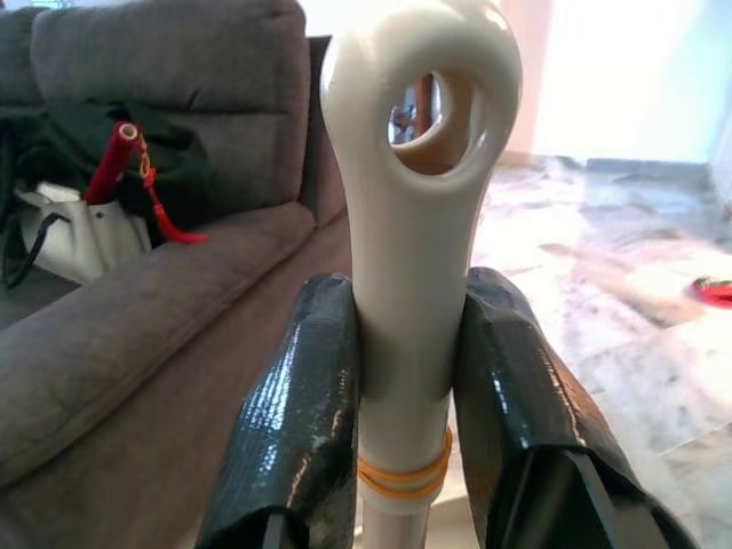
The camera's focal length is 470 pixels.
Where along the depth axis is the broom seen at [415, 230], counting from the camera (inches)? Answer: 2.7 in
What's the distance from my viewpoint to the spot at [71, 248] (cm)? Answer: 83.8 cm
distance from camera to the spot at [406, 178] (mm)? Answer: 65 mm
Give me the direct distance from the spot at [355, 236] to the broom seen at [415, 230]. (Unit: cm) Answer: 1.1 cm
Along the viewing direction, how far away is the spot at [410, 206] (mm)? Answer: 67 mm
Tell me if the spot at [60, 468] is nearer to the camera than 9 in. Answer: no
